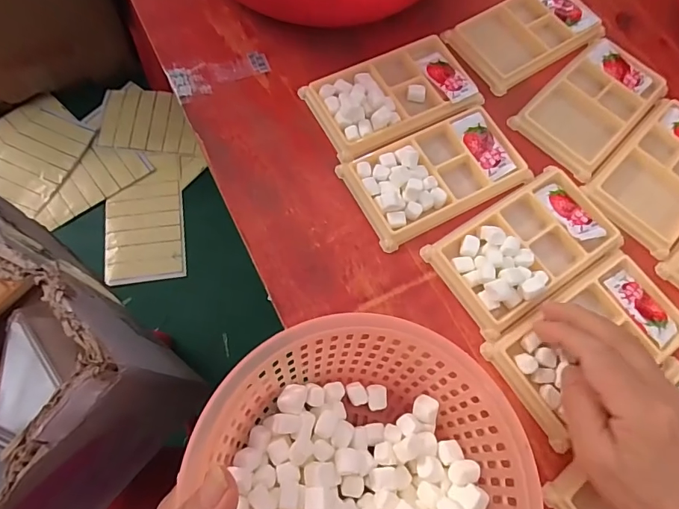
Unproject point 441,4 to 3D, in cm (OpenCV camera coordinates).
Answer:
(9.5, -23.3, 41.2)

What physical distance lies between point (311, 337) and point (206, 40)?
290mm

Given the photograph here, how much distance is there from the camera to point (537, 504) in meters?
0.219

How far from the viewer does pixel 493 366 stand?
0.306 meters

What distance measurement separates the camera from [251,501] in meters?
0.233

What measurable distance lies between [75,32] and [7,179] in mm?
371

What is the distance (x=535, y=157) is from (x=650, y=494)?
0.244 meters

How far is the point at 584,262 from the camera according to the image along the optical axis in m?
0.323

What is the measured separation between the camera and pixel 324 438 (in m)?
0.260

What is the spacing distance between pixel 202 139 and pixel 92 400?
0.204 meters

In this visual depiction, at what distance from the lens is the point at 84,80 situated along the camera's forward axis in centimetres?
107.8

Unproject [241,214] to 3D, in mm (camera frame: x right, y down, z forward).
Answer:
(-73, -30, 332)

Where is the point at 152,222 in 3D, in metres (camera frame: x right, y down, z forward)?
(-0.427, -0.074, 1.012)

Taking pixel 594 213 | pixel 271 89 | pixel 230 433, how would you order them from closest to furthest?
1. pixel 230 433
2. pixel 594 213
3. pixel 271 89

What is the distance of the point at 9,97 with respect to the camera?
103.1 centimetres

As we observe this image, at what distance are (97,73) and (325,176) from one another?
1.024 meters

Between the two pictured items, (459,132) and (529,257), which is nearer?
(529,257)

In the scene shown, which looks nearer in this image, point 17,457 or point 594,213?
point 17,457

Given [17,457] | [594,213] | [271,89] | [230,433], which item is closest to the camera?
[230,433]

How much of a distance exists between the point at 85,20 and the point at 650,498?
1266 mm

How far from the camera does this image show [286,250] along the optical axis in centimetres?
32.5

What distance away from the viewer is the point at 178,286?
988 mm

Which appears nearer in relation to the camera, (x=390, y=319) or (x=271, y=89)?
(x=390, y=319)
